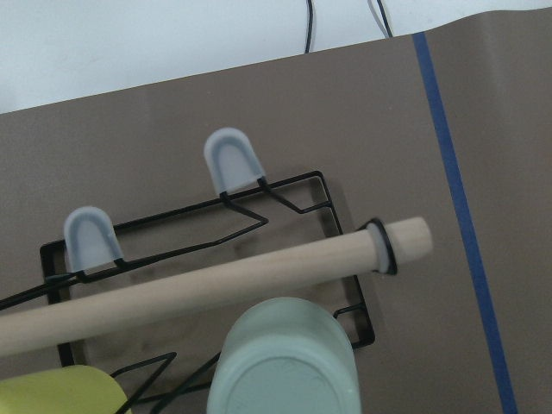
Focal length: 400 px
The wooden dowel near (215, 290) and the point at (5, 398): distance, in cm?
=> 10.7 cm
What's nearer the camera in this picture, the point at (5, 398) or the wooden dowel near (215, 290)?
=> the wooden dowel near (215, 290)
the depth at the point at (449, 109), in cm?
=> 31.7 cm
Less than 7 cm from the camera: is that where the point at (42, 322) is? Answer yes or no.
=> no
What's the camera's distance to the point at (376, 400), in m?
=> 0.293 m
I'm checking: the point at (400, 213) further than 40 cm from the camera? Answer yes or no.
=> no
